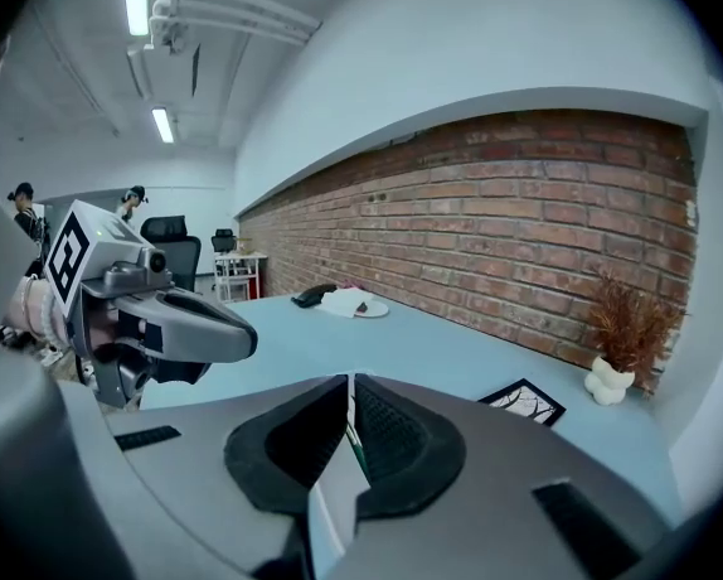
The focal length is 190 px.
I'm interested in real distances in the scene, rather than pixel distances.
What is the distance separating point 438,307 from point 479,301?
0.143 metres

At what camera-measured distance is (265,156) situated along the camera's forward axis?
1.585 m

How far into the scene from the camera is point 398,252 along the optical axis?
758 mm

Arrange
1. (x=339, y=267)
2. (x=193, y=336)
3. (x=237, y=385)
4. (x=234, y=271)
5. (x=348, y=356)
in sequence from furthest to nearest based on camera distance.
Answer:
(x=234, y=271) > (x=339, y=267) > (x=348, y=356) > (x=237, y=385) > (x=193, y=336)

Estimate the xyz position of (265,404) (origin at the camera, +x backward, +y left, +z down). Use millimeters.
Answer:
(-62, 36, 44)

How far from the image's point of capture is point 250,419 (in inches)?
2.03

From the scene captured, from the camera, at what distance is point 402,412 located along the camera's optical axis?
0.065 metres

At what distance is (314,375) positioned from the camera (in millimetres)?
340

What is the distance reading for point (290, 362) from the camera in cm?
36.8

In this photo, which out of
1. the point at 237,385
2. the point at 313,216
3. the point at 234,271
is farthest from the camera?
the point at 234,271

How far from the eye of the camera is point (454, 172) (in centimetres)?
54.1

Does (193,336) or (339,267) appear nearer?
(193,336)

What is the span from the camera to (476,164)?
0.481 m

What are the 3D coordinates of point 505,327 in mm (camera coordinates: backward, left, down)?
(-495, -431, 113)

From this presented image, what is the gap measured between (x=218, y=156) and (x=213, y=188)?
0.754 m

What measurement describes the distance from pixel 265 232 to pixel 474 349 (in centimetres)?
243.7

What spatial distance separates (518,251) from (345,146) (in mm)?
785

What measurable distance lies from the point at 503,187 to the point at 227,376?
2.704ft

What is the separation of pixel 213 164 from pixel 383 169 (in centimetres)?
469.5

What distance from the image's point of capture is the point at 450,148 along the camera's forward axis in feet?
1.729

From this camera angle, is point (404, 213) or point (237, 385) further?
point (404, 213)

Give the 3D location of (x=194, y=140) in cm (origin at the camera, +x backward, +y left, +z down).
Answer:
(-252.0, 352.0, -317.7)

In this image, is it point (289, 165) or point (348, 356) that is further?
point (289, 165)
